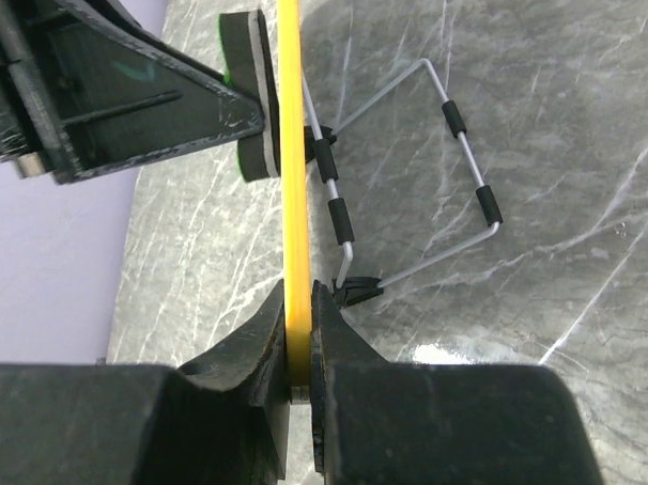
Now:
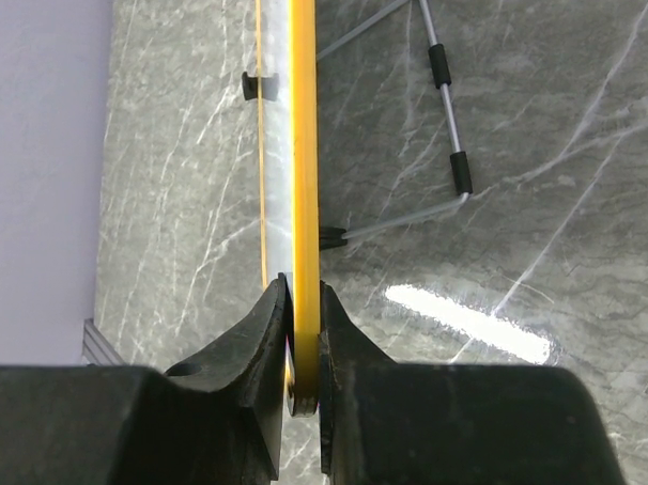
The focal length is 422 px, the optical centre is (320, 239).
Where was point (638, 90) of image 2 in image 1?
out of view
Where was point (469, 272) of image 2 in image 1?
[502, 336]
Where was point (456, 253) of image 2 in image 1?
[488, 316]
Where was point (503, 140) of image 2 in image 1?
[536, 211]
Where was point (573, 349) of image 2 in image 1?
[610, 421]
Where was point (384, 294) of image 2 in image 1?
[413, 352]
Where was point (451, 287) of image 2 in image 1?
[483, 350]
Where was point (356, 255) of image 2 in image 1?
[386, 313]
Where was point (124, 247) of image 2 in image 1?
[146, 288]
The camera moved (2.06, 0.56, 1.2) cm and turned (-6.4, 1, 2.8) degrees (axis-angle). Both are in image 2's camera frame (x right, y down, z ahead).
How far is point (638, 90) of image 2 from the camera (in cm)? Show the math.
Match in image 1: out of view, so can't triangulate
Depth ≈ 20.3 cm
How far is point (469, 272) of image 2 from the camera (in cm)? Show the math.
Match in image 1: (502, 336)
Lens distortion: small
Corrected for the turn = (502, 336) rotated by (6.4, -1, -2.8) degrees = (493, 278)
Shift in x = 493 - 469 = 24 px
Pixels from centre = 493 - 320 = 173 px
Depth = (focal length * move right - pixels from centre * move ahead) / shift = (422 * 2.06 - 173 * 1.2) / 24 = (869.32 - 207.6) / 24 = 661.72 / 24 = 27.6 cm
